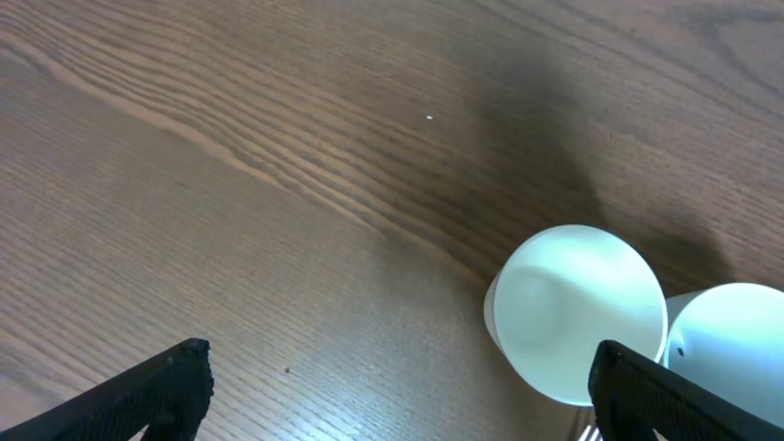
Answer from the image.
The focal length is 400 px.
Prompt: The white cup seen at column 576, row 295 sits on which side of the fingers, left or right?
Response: For the white cup seen at column 576, row 295, it's right.

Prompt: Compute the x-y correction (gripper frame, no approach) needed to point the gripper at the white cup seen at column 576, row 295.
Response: The gripper should go 11.4 centimetres right and 7.8 centimetres down.

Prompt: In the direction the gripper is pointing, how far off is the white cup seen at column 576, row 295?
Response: Around 13.1 centimetres to go.

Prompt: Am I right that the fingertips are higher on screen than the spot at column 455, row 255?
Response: No.

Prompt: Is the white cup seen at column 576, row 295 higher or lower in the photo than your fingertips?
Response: The white cup seen at column 576, row 295 is higher in the photo.

